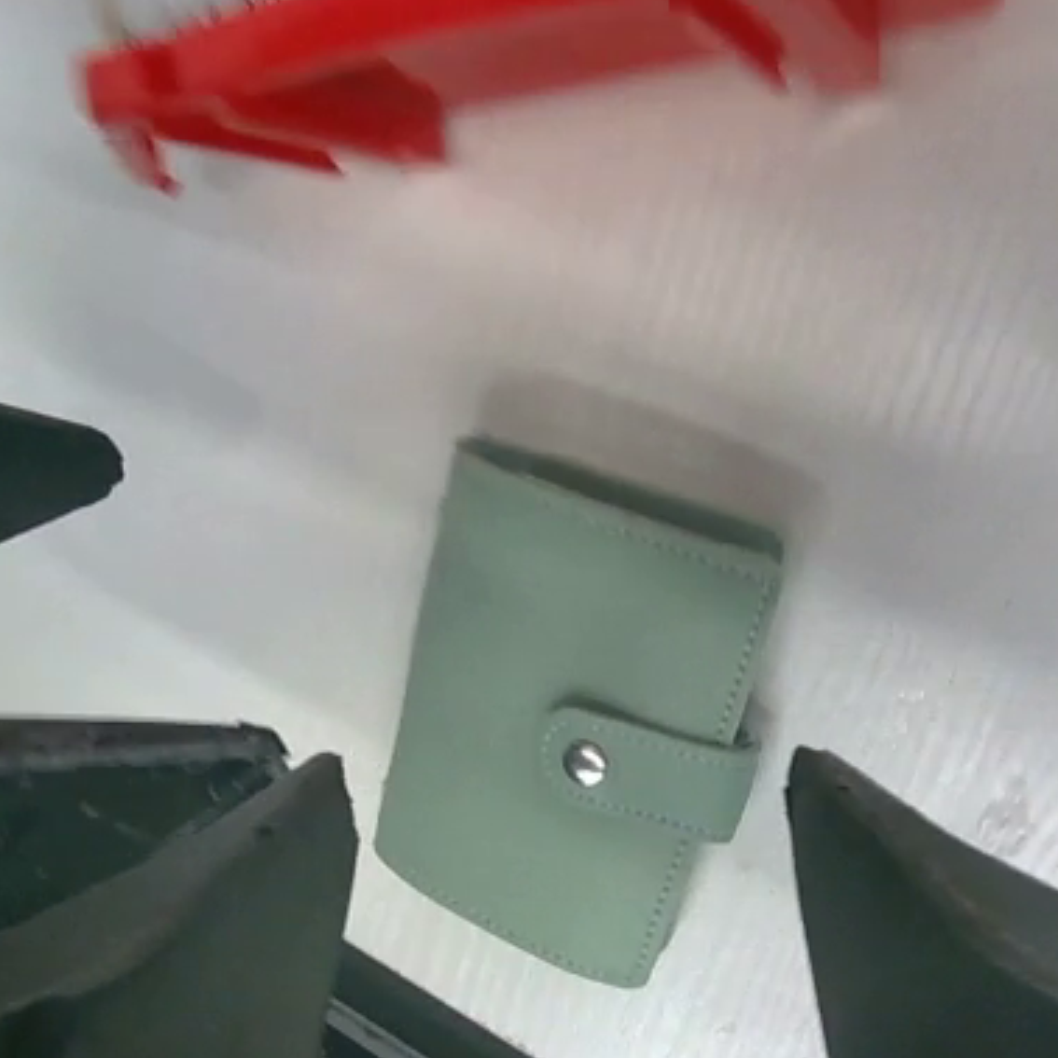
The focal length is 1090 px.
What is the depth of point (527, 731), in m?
0.24
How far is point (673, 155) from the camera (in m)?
0.22
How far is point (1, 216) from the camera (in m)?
0.29
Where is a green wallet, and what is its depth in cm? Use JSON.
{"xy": [569, 751], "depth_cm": 23.9}
